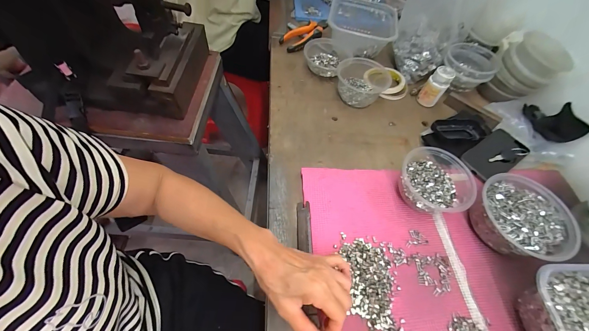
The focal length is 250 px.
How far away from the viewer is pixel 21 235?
190 millimetres

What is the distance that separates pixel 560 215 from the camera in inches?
15.33

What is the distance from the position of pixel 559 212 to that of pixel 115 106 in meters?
0.81

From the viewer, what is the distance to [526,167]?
51.4 centimetres

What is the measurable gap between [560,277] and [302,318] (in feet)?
1.12

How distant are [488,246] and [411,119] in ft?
0.94

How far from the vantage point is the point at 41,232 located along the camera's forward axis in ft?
0.67

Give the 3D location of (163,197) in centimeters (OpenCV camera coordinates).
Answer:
(-18.2, 4.4, 34.6)

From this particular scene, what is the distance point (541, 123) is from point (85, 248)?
0.83 metres

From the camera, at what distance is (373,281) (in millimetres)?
349

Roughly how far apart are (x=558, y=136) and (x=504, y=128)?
9.6cm

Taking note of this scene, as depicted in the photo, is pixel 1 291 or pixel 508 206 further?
pixel 508 206

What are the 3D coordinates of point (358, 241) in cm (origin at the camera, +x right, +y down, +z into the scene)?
(9.9, 11.8, 38.5)

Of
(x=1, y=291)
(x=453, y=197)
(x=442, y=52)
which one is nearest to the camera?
(x=1, y=291)

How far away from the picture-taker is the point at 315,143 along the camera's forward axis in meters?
0.50

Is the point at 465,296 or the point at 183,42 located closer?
the point at 465,296

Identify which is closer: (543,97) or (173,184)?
(173,184)

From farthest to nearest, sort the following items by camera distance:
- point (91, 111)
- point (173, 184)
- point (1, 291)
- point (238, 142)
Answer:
point (238, 142) > point (91, 111) > point (173, 184) > point (1, 291)

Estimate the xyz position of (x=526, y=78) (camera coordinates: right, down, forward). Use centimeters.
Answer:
(51.6, -19.4, 55.4)

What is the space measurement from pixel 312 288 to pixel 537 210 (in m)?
0.36

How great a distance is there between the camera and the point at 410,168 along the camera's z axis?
43.2 cm

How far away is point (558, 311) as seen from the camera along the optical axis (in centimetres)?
29.7

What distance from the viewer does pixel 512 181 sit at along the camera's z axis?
1.360ft
